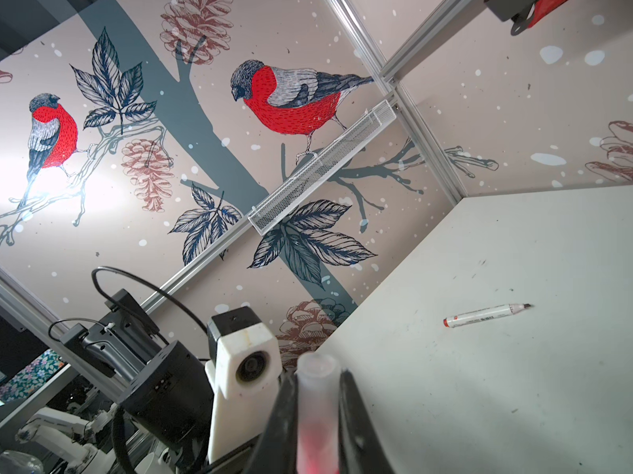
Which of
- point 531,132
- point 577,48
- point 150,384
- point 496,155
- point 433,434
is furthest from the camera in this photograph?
point 496,155

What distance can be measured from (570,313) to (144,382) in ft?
1.638

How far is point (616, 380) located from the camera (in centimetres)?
28.1

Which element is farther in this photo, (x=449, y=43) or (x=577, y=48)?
(x=449, y=43)

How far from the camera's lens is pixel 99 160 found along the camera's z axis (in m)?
0.627

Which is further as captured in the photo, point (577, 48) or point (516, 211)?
point (516, 211)

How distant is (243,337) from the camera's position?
6.26 inches

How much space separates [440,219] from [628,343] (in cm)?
58.6

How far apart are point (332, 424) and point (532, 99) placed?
687 millimetres

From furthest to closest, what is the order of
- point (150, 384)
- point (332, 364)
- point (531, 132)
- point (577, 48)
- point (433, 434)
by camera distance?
point (531, 132) → point (577, 48) → point (433, 434) → point (150, 384) → point (332, 364)

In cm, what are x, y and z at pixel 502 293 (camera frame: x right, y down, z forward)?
(31.9, 9.0, 45.6)

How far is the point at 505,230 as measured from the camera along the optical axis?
56.5cm

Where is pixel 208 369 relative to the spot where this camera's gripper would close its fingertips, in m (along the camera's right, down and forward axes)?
(-0.070, 0.032, 0.081)

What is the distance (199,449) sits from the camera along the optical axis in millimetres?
221

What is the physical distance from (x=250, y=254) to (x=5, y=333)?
62.8 centimetres

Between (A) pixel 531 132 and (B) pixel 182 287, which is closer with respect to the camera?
(A) pixel 531 132

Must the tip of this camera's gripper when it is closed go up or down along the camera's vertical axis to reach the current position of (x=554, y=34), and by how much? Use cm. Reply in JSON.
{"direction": "up", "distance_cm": 36.9}

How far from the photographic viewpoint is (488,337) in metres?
0.414

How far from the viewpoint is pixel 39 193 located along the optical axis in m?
0.602

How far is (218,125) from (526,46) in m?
0.671

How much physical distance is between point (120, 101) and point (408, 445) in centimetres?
86.2

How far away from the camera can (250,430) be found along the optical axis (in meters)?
0.177

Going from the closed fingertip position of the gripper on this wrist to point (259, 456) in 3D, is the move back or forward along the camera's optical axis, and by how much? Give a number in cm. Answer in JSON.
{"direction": "back", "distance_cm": 3.4}

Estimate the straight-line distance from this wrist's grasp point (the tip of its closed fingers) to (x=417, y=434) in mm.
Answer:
381

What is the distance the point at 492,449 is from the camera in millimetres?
309

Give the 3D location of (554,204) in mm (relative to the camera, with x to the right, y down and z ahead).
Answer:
(475, -61, 525)

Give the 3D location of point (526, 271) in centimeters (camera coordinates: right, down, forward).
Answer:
(36.1, 5.5, 45.6)
